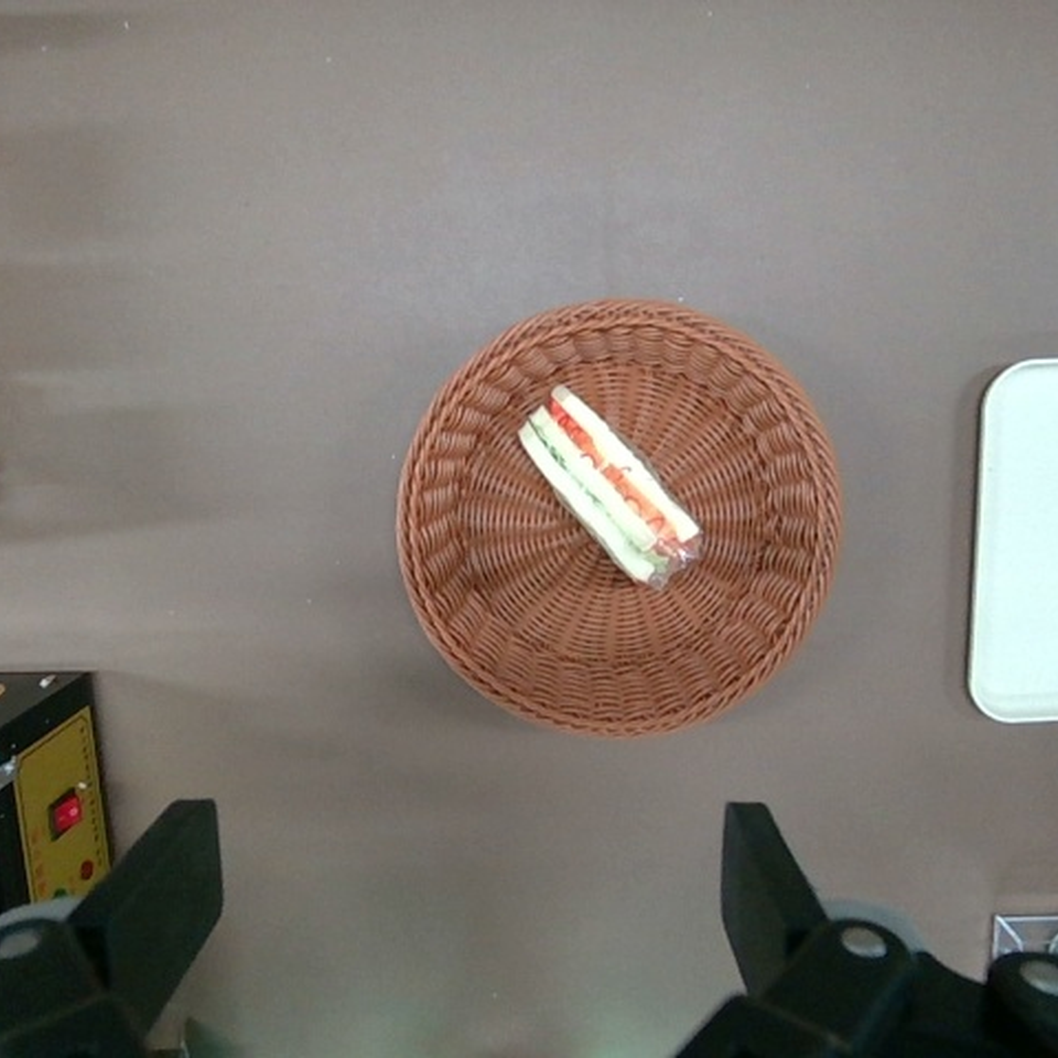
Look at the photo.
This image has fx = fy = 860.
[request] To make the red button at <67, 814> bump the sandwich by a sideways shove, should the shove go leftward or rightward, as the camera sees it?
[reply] Rightward
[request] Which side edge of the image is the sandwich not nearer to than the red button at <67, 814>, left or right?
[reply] Left
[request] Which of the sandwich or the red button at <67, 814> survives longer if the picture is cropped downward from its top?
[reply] The red button
